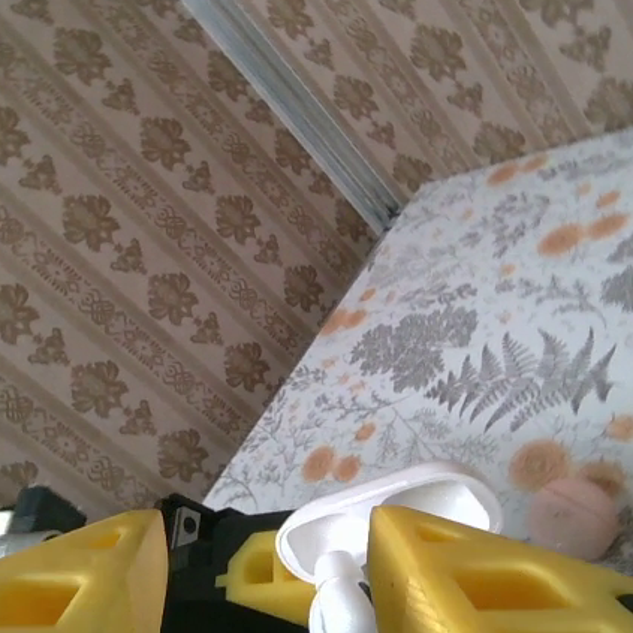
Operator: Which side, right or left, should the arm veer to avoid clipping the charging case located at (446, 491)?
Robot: Left
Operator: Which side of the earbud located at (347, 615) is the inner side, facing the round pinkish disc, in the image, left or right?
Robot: Right
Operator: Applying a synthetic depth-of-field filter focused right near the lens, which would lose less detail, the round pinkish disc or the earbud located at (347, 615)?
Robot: The earbud
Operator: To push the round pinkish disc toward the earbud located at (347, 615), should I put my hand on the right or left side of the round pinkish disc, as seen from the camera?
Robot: Right
